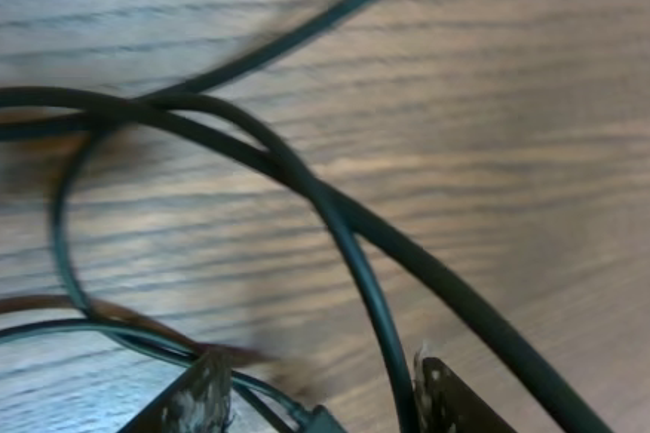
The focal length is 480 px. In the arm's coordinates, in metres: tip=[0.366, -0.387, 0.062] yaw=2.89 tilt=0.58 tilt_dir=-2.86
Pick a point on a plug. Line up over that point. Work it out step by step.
Plug: pixel (322, 432)
Where the gripper would land: (221, 282)
Error right in the picture ≈ 0.033 m
Error up in the picture ≈ -0.059 m
Picture right, in the arm's axes = (cos(yaw), sin(yaw)) = (cos(2.89), sin(2.89)) = (-0.969, 0.249)
Picture up, in the arm's axes = (-sin(yaw), cos(yaw)) = (-0.249, -0.969)
Move = error right · picture right + error up · picture up = 0.033 · (-0.969, 0.249) + (-0.059) · (-0.249, -0.969) = (-0.017, 0.065) m
Goal = tip + move = (0.366, -0.387) + (-0.017, 0.065) = (0.349, -0.322) m
Distance to move = √((-0.017)² + 0.065²) = 0.067 m
Lined up to begin with (within 0.02 m)? 0.067 ≥ 0.02, so no
